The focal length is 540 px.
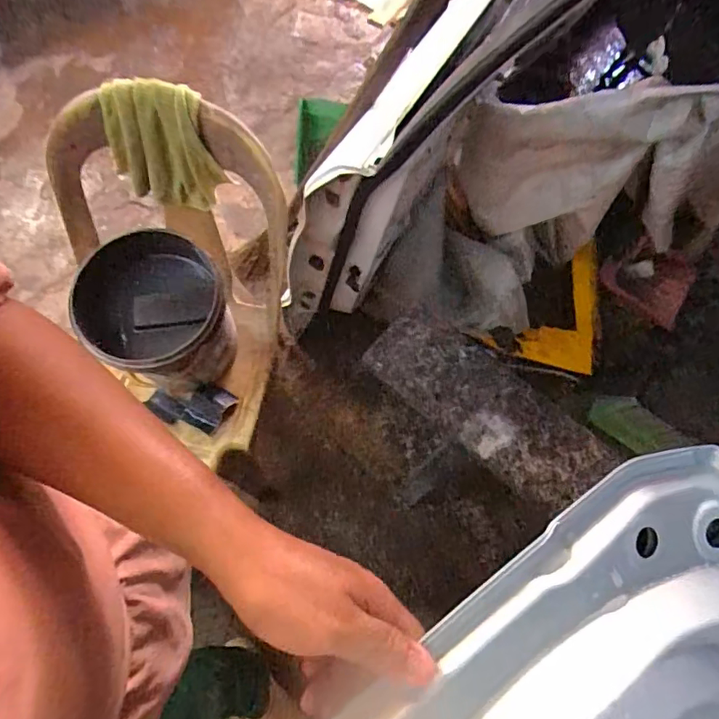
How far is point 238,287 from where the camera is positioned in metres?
1.121

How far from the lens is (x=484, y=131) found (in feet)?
4.078

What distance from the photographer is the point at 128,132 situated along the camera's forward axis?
806mm

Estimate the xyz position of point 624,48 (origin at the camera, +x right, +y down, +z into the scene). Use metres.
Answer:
(0.907, -1.066, 1.838)

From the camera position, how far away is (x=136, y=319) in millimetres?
881

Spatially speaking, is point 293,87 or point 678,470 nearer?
point 678,470

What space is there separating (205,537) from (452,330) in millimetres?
874

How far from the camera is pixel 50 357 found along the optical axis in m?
0.335

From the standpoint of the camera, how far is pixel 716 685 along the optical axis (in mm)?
320

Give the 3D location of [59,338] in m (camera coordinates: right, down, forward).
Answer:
(-0.194, -0.014, 0.347)

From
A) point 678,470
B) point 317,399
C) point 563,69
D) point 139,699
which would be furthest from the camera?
point 563,69

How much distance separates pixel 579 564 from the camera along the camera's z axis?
32.6cm

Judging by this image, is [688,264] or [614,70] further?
[614,70]

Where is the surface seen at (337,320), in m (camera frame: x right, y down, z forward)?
(-0.060, -0.105, 1.451)

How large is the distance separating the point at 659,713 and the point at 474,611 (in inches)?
4.18

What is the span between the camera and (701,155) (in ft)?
3.853

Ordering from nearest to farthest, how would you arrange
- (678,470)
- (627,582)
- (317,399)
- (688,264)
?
(627,582)
(678,470)
(317,399)
(688,264)

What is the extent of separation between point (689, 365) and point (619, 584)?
1.555 m

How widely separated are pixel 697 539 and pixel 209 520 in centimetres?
31.5

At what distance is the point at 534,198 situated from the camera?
132.6 cm

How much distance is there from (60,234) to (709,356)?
1.922m

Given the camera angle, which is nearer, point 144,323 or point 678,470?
point 678,470

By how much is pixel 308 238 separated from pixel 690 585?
0.846m
